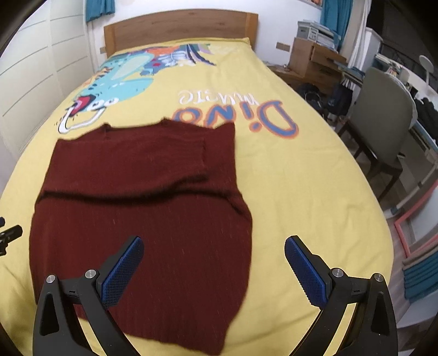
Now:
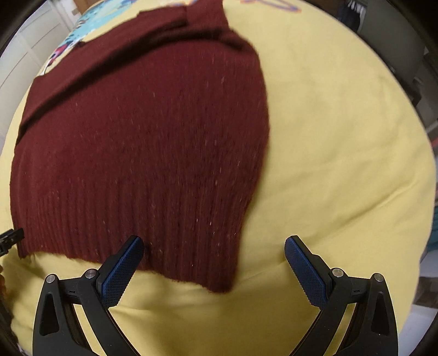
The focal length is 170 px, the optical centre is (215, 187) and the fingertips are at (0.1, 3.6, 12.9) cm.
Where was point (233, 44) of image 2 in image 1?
[237, 209]
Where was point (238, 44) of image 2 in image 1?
[241, 210]
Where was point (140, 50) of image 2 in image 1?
[166, 191]
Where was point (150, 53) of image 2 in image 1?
[174, 198]
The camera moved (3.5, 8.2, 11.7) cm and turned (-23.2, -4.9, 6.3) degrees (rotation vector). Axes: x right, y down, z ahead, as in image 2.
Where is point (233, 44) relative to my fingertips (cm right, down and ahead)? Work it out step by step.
Match in image 1: (237, 209)
Lens distortion: too large to triangulate
Depth ≈ 14.0 cm
Right of the camera ≈ 2.1 cm
Down from the camera ≈ -16.2 cm
From the fingertips = (right, down, depth) - fingertips = (2.1, -16.2, 14.0) - (0.1, 3.6, 12.9) = (2.0, -19.8, 1.1) cm
Between the fingers? no
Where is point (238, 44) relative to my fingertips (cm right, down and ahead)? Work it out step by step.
Match in image 1: (241, 210)
Lens distortion: too large to triangulate
Depth ≈ 13.9 cm
Right of the camera ≈ 2.6 cm
Down from the camera ≈ -16.1 cm
From the fingertips = (right, down, depth) - fingertips = (2.6, -16.1, 13.9) - (0.1, 3.6, 12.9) = (2.5, -19.7, 1.0) cm
Between the fingers? no
